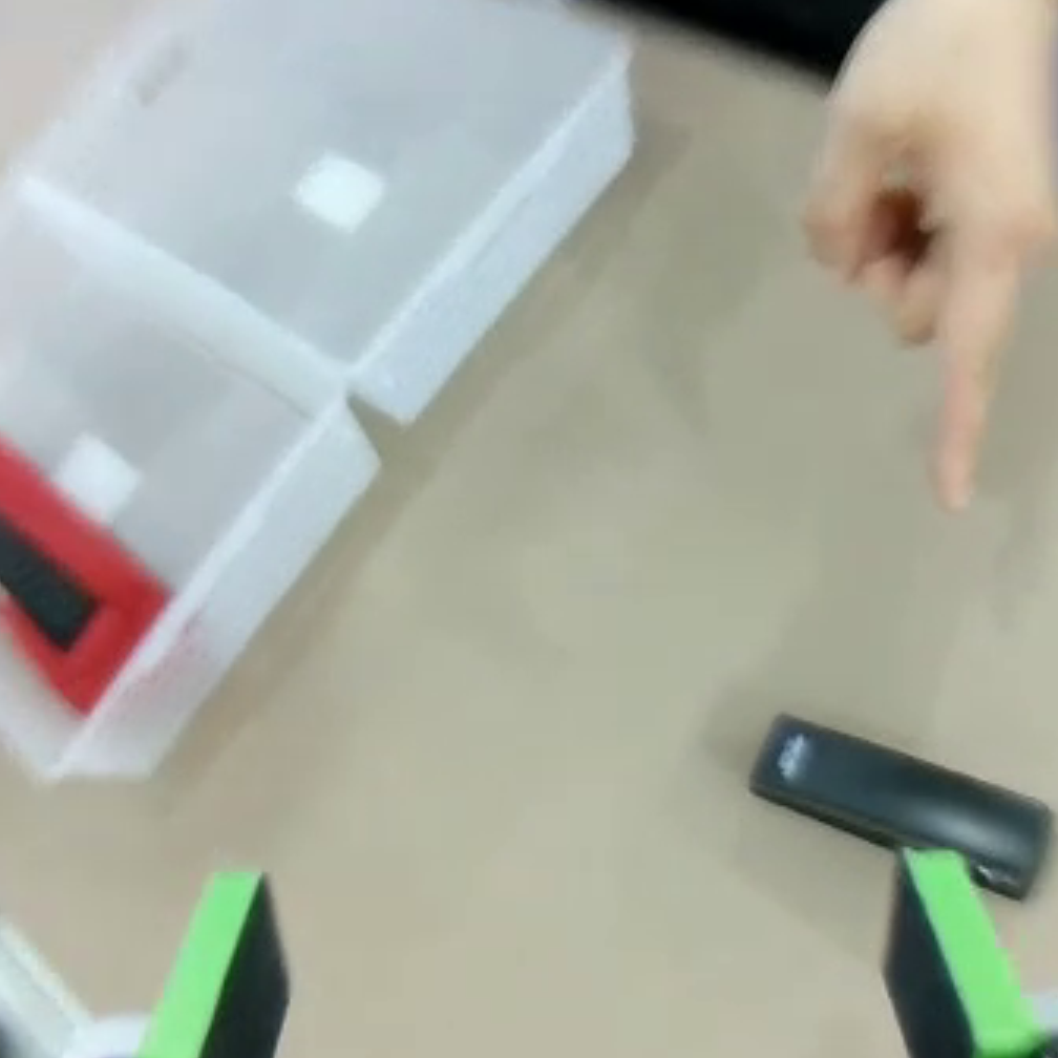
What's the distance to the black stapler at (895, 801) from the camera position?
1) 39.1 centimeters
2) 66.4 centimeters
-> 1)
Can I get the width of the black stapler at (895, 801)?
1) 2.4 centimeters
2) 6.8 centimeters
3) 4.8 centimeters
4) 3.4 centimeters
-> 4)
